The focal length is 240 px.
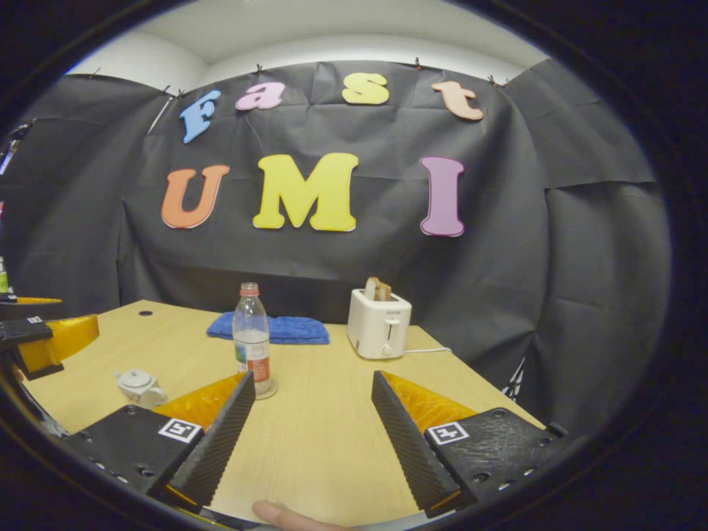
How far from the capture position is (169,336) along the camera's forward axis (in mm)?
483

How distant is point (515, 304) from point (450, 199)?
1.501ft

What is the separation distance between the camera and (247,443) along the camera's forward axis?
0.207 m

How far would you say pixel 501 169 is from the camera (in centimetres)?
65.8

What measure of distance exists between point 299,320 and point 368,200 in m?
0.497

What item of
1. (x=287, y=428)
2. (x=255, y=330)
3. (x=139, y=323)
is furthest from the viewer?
(x=139, y=323)

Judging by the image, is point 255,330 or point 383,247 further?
point 383,247

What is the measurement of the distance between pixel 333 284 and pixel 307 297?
4.15 inches

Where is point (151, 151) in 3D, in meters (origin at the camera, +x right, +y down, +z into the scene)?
(-1.061, -0.740, 0.776)

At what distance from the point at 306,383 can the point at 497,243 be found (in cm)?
72.7

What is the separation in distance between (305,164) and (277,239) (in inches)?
12.55

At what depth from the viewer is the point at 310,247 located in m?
0.766

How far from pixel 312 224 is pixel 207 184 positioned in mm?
505

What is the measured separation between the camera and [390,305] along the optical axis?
55.3 centimetres

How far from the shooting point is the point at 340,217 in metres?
0.757

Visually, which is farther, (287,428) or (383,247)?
(383,247)

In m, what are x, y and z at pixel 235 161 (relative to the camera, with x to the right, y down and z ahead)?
(-0.451, -0.476, 0.771)

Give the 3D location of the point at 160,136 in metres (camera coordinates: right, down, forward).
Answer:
(-1.033, -0.853, 0.783)

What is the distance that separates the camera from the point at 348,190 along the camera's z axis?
75.2 cm

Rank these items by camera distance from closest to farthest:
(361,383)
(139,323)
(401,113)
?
(361,383)
(139,323)
(401,113)

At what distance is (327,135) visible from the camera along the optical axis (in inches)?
29.57

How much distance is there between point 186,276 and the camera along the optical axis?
76.8cm

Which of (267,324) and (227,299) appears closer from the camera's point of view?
(267,324)
